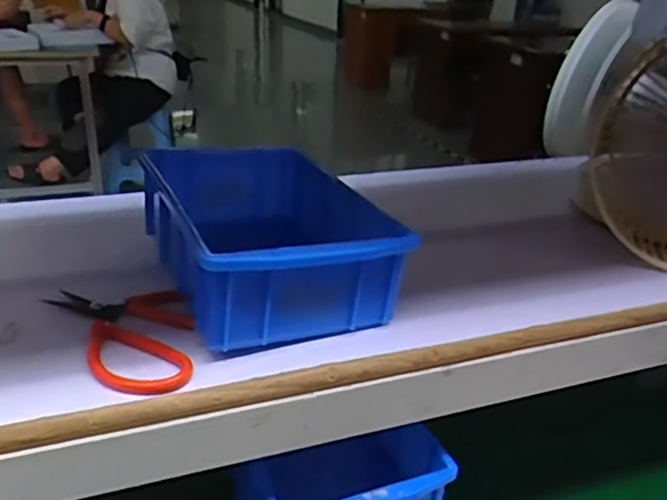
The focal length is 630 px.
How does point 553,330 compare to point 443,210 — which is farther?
point 443,210

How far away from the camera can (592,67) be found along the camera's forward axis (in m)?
1.103

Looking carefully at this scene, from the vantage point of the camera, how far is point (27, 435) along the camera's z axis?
12.17 inches

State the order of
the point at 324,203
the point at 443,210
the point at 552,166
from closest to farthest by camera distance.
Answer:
the point at 324,203 < the point at 552,166 < the point at 443,210

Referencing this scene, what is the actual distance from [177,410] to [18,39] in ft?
8.619

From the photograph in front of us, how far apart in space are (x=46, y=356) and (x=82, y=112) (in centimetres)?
251.0

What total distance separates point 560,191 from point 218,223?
0.350 metres

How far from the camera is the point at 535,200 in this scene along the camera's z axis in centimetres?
69.8

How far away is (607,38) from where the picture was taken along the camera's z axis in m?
1.035

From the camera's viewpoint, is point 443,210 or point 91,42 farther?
point 91,42

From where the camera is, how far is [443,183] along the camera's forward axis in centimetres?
83.7

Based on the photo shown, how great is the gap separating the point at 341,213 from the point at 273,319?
5.06 inches

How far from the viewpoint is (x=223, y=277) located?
0.330 metres

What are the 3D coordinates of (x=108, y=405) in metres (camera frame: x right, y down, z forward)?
(-0.114, 0.079, 0.319)

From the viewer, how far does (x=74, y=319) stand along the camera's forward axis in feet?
1.244

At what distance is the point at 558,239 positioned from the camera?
0.573m

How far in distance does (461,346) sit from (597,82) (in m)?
0.862

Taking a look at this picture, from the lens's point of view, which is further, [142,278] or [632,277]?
[632,277]

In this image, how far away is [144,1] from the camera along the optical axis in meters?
2.561

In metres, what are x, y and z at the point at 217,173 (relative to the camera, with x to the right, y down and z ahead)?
(-0.094, -0.062, 0.508)

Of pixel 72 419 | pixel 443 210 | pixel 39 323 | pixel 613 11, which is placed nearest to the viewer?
pixel 72 419

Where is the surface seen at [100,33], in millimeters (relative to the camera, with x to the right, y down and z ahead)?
(-977, -910, 2634)

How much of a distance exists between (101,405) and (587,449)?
435 mm
